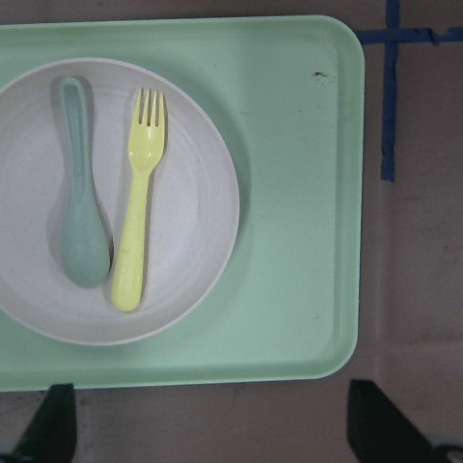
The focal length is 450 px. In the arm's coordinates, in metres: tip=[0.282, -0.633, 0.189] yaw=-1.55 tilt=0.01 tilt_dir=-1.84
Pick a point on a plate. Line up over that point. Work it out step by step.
Plate: at (7, 176)
Going straight down, the gripper lands at: (190, 285)
Gap right in the image ≈ -0.132 m
Gap up in the image ≈ 0.085 m
Image right, in the arm's axes = (cos(yaw), sin(yaw)) = (cos(-1.55), sin(-1.55)) = (0.021, -1.000)
Image up, in the arm's axes = (-sin(yaw), cos(yaw)) = (1.000, 0.021)
Move = gap right × image right + gap up × image up = -0.132 × (0.021, -1.000) + 0.085 × (1.000, 0.021) = (0.082, 0.134) m
New position = tip + move = (0.282, -0.633) + (0.082, 0.134) = (0.364, -0.499) m
Distance to move = √(0.082² + 0.134²) = 0.157 m
Lined up before the move (within 0.02 m)? 0.157 ≥ 0.02, so no
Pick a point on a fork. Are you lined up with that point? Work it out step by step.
Fork: at (149, 124)
Going straight down, the gripper lands at: (190, 285)
Gap right in the image ≈ -0.029 m
Gap up in the image ≈ 0.120 m
Image right, in the arm's axes = (cos(yaw), sin(yaw)) = (cos(-1.55), sin(-1.55)) = (0.021, -1.000)
Image up, in the arm's axes = (-sin(yaw), cos(yaw)) = (1.000, 0.021)
Move = gap right × image right + gap up × image up = -0.029 × (0.021, -1.000) + 0.120 × (1.000, 0.021) = (0.119, 0.032) m
New position = tip + move = (0.282, -0.633) + (0.119, 0.032) = (0.401, -0.601) m
Distance to move = √(0.119² + 0.032²) = 0.123 m
Lined up (within 0.02 m)? 0.123 ≥ 0.02, so no
